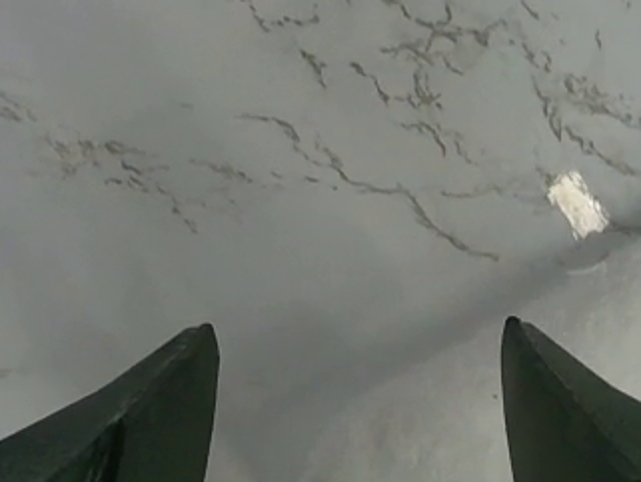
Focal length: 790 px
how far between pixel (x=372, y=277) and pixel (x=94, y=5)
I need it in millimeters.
~89 mm
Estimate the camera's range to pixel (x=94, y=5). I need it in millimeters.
~180 mm
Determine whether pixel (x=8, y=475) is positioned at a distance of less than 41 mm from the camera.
no
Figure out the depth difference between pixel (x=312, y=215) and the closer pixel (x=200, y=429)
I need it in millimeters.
~57 mm
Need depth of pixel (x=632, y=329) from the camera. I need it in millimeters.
~192 mm
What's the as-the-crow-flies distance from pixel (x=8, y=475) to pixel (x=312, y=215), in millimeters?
~115 mm
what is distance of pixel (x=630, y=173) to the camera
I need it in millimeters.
~188 mm
